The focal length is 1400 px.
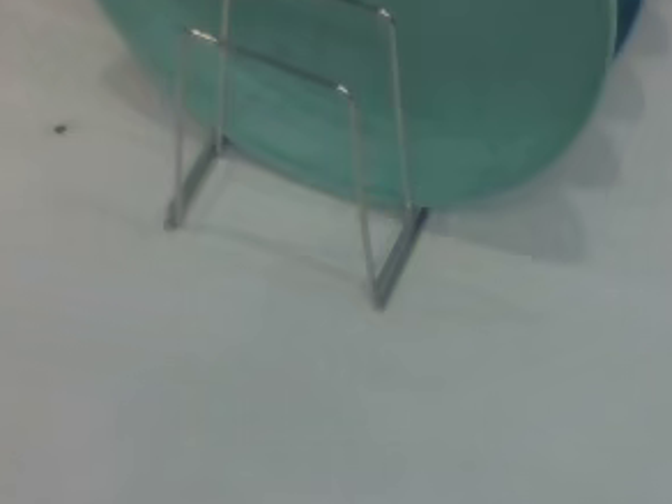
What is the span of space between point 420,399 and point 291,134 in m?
0.116

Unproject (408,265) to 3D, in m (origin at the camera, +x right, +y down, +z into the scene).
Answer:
(0.027, 0.005, 0.523)

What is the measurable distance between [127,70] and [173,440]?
0.556ft

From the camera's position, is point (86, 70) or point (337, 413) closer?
point (337, 413)

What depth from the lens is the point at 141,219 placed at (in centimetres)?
53.3

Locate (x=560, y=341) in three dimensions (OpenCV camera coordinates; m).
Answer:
(0.081, 0.032, 0.504)

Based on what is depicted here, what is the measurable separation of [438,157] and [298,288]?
0.230ft

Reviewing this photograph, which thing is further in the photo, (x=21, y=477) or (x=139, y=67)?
(x=139, y=67)

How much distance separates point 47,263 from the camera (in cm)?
52.1

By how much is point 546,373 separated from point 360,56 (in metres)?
0.130

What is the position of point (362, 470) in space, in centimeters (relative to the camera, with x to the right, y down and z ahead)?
(0.9, 7.4, 47.2)

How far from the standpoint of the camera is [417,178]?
0.517 metres

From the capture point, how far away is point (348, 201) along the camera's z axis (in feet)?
1.770

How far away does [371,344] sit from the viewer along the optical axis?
502mm

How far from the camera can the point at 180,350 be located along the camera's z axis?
500 millimetres

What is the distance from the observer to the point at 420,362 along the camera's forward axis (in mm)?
498

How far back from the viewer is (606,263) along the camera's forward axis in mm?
525

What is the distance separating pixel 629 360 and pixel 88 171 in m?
0.216

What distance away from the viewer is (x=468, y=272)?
52.1 centimetres

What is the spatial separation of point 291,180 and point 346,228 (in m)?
0.030

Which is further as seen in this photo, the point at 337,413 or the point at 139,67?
the point at 139,67
